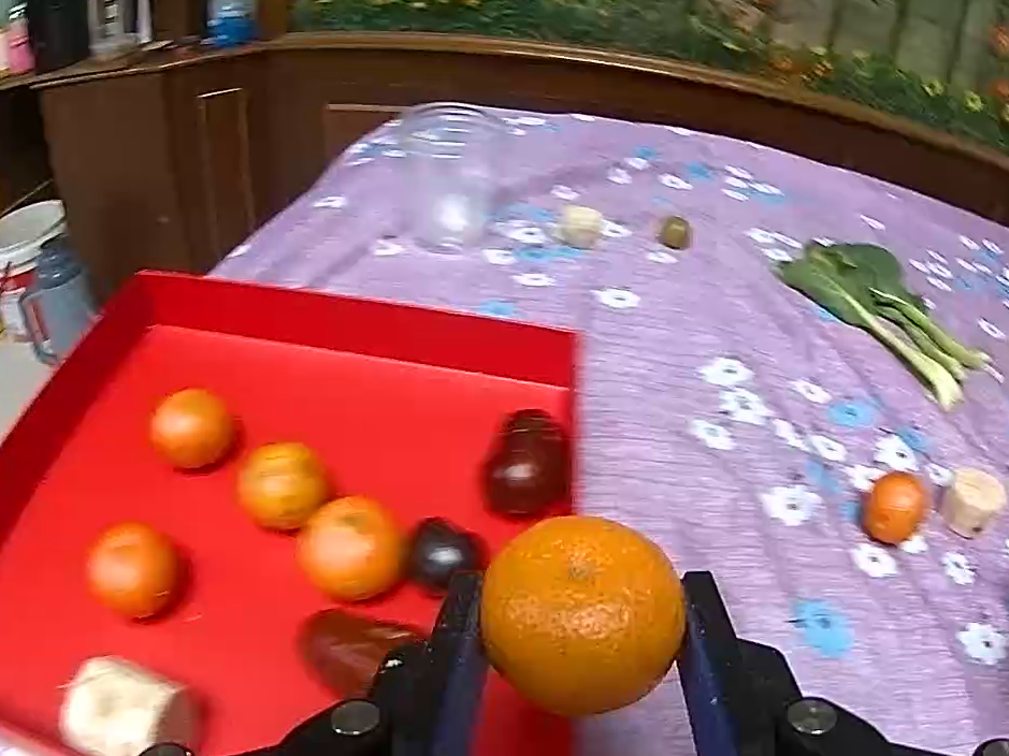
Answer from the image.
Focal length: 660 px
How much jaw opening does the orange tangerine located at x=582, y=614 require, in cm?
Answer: Approximately 3 centimeters.
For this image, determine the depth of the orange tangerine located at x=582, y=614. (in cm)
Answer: I'd say 10 centimeters.
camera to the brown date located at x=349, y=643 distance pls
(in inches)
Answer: Estimated at 7 inches.
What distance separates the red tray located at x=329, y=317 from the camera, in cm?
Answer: Roughly 30 centimeters from the viewpoint.
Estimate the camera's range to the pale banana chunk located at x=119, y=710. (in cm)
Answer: Looks like 13 centimeters.
